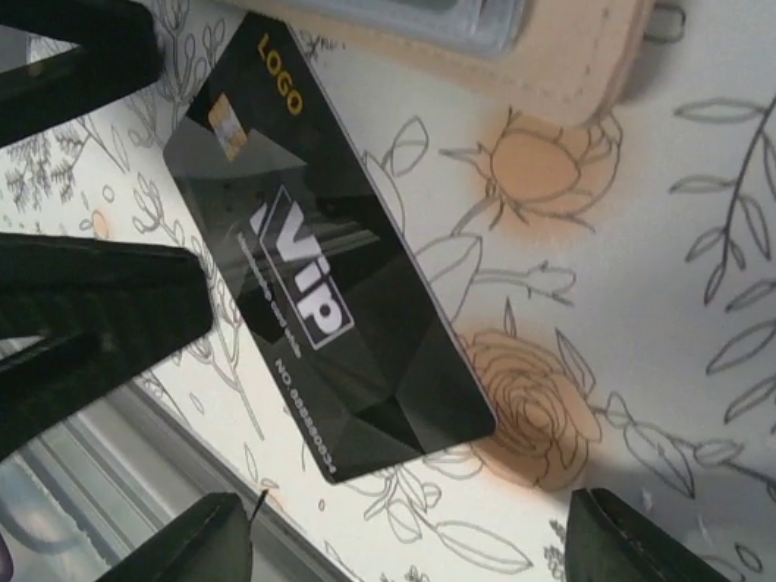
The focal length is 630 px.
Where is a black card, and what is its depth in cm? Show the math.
Pixel: (371, 376)
Opposite edges: (216, 64), (414, 458)
Apparent span = √((414 - 216)² + (458 - 64)²) = 441 px
Physical span ≈ 8.5 cm
Distance = focal length · physical span / apparent span = 630 · 8.5 / 441 = 12.1 cm
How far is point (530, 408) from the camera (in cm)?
9.7
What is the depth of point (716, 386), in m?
0.077
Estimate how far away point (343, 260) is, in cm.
11.5
